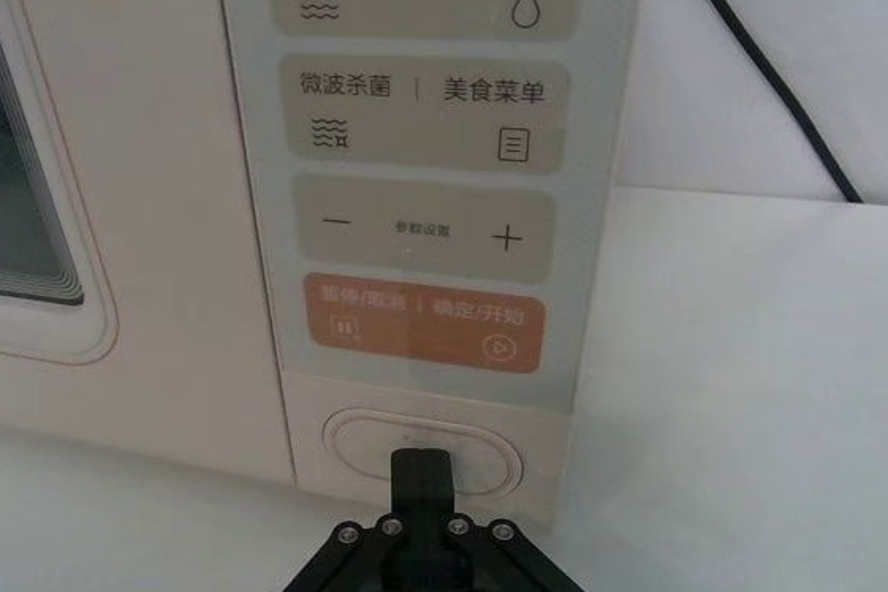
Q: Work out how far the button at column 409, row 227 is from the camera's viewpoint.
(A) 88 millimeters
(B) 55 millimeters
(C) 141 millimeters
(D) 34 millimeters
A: C
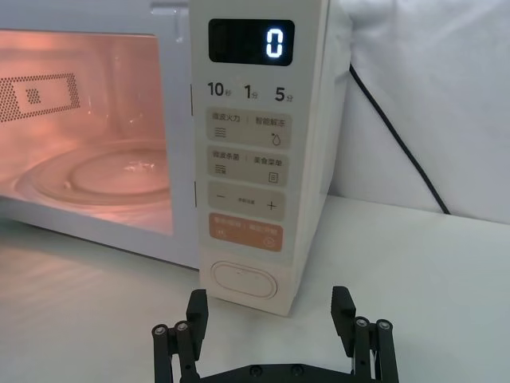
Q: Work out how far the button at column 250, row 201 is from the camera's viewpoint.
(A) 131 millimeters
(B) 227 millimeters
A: B
